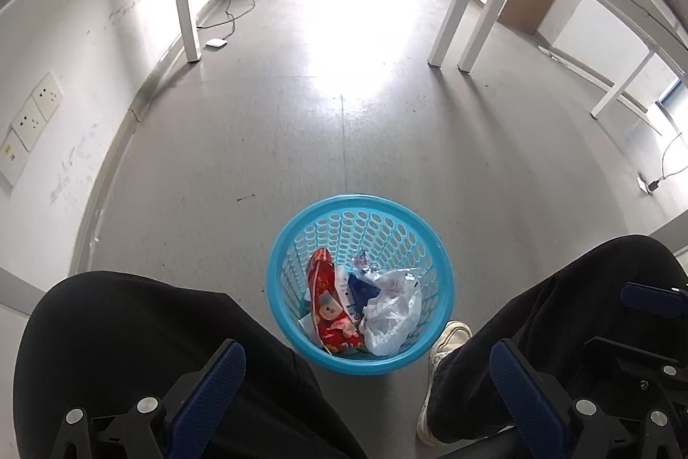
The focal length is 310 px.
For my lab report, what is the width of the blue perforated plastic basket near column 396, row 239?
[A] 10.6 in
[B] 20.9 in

A

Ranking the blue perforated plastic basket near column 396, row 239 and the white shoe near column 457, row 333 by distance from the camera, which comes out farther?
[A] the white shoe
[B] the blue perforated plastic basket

A

